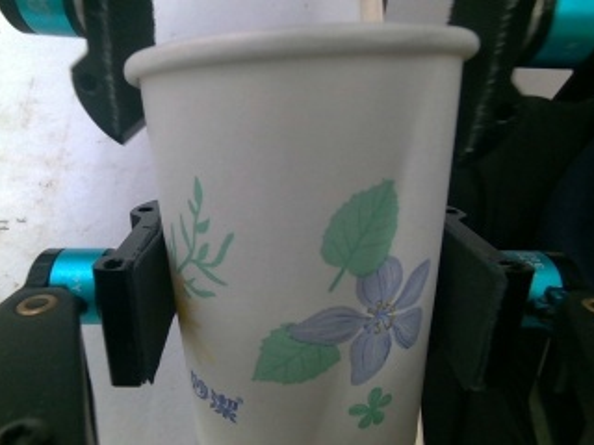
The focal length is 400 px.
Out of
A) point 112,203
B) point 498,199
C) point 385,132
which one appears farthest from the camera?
point 498,199

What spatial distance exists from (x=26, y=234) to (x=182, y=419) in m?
0.10

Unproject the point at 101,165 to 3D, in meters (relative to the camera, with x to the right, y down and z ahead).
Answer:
(-0.090, -0.026, 0.176)

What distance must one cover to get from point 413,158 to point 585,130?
345 mm

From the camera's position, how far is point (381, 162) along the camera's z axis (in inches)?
2.06

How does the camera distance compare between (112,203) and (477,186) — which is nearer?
(112,203)

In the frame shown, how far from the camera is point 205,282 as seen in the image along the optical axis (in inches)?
2.34

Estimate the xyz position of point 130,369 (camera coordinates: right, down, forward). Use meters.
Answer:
(-0.027, 0.024, 0.063)

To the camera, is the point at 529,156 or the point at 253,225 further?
the point at 529,156

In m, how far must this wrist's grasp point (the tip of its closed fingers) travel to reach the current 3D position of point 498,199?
0.24

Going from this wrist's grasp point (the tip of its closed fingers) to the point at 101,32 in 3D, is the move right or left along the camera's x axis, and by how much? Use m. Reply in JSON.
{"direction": "left", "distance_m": 0.032}

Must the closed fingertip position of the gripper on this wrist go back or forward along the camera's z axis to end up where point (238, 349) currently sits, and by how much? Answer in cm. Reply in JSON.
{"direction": "back", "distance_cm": 5.3}

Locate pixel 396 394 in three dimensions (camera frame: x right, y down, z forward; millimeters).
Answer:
(16, 29, 69)

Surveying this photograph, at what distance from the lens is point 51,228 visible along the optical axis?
0.542ft

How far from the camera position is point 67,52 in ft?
0.64

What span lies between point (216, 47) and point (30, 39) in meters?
0.21

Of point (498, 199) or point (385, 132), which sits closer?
point (385, 132)

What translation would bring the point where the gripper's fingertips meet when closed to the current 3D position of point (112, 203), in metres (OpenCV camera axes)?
(-0.080, -0.016, 0.057)

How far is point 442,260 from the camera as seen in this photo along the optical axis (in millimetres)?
85

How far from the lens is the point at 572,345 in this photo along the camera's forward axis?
0.06 metres

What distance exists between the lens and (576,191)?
0.27m

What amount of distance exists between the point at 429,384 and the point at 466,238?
22.4 centimetres

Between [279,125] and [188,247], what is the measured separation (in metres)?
0.02

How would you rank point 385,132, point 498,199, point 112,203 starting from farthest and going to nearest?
point 498,199 > point 112,203 > point 385,132

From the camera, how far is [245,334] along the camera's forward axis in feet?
0.19

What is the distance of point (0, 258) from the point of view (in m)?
0.16

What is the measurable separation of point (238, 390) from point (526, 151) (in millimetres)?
320
